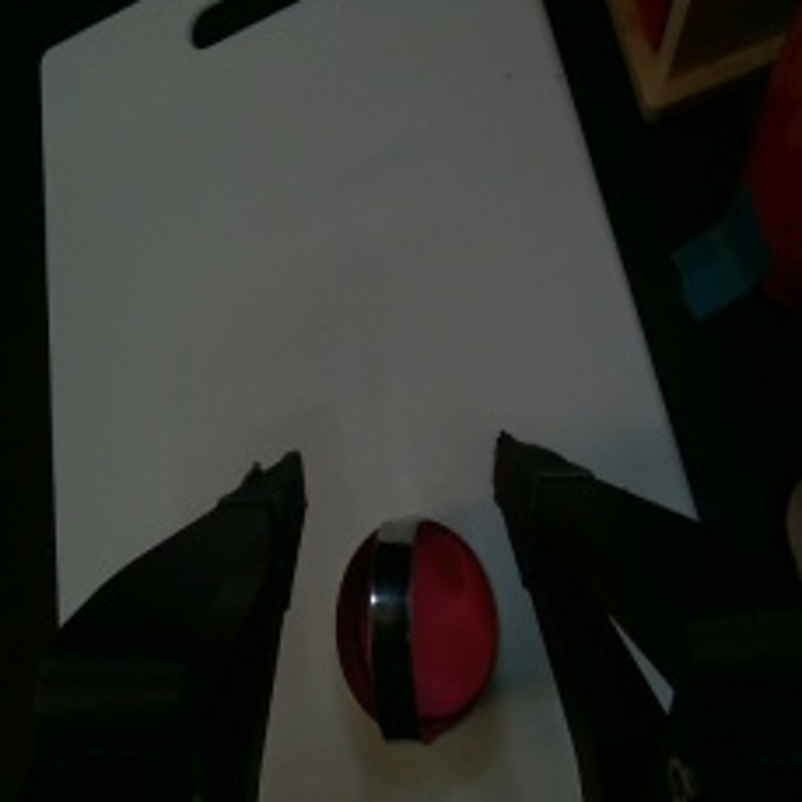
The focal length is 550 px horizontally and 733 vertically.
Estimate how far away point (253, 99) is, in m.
0.29
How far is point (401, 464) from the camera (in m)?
0.23
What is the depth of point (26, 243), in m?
0.31
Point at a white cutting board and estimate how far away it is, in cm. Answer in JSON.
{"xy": [362, 229], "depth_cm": 25.9}
